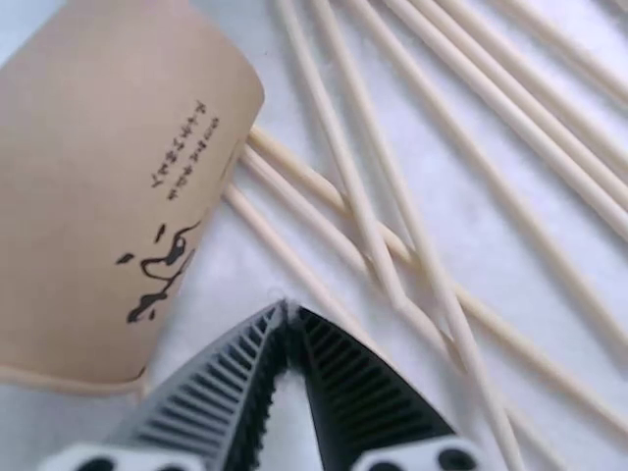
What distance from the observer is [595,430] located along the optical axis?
0.128m

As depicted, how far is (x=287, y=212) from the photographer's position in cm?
14.3

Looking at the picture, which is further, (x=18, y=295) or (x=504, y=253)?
(x=504, y=253)

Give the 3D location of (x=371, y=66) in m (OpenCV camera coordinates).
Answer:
(0.022, -0.053, 0.144)

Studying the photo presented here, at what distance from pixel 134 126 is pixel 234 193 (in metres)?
0.042

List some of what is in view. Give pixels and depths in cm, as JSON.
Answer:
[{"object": "printed cup", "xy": [109, 187], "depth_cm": 10.6}]

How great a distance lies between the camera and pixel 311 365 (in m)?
0.108

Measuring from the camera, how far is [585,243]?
0.435 ft

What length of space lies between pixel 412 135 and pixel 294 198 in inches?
1.66

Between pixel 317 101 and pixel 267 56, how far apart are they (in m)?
0.024

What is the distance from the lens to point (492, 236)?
13.6 cm

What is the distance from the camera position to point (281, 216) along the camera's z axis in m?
0.142

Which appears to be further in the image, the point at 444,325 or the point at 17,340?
the point at 444,325

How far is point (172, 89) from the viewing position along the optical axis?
0.111 m

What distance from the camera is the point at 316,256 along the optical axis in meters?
0.140

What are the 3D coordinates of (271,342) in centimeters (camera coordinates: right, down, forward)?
(-0.9, 2.9, 11.6)

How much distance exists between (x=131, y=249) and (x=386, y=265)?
0.235 ft
